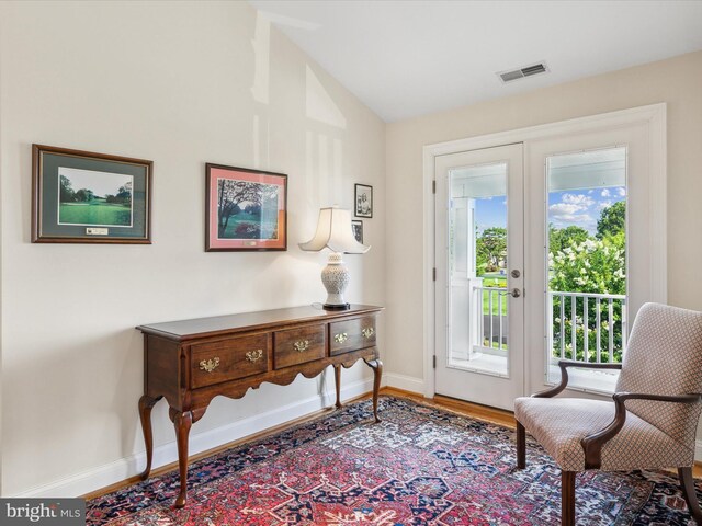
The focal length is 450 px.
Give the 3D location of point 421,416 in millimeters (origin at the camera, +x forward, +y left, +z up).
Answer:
(3410, -535, -1166)

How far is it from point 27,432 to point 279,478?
1247mm

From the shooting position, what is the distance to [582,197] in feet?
10.2

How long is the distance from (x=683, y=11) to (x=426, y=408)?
302 centimetres

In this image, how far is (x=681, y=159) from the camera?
273 cm

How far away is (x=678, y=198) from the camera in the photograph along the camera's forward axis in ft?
9.00

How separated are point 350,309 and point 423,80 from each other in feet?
6.07

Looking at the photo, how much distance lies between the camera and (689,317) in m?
2.19

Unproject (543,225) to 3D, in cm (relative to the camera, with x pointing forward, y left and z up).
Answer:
(327, -140, 27)

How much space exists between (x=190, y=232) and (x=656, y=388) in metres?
2.66

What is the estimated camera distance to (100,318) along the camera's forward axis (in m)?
2.39

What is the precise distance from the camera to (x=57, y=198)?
222 centimetres

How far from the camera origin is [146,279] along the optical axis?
256 centimetres

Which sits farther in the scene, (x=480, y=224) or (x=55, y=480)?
(x=480, y=224)

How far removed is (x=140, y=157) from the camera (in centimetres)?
253

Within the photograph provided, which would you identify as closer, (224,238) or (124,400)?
(124,400)

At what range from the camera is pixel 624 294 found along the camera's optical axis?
2.96m

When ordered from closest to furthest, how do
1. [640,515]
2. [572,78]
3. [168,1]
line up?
[640,515], [168,1], [572,78]

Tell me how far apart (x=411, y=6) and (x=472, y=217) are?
1.62m

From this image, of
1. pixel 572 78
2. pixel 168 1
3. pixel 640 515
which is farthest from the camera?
pixel 572 78

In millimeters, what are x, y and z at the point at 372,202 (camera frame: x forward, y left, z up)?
(4051, -192, 547)

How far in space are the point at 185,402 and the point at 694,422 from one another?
2385 millimetres

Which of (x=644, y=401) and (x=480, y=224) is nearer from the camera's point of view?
(x=644, y=401)
